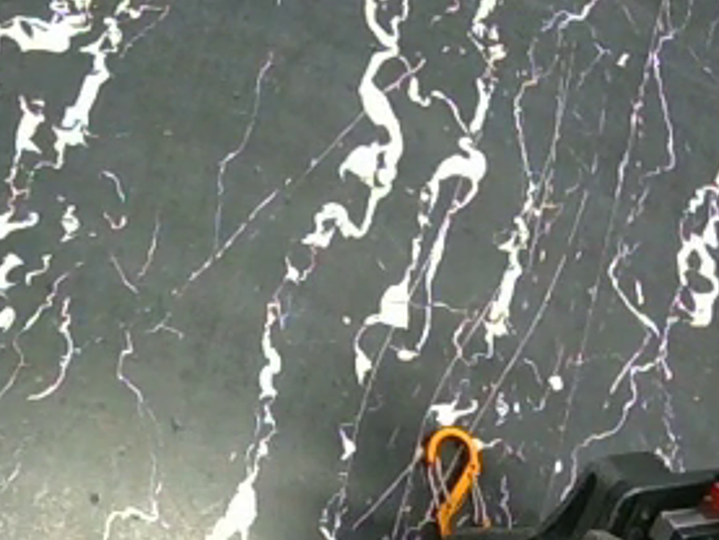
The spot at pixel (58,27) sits 39.8 centimeters from the camera.
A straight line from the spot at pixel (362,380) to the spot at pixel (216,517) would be 8.2 centimeters long.
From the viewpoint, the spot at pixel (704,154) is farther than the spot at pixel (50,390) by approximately 15.9 centimeters.
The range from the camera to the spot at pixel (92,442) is 35.6 centimeters.
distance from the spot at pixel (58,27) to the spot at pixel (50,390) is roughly 14.2 centimeters
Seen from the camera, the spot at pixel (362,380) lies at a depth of 40.6 centimeters.
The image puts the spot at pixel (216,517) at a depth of 36.6 centimeters.
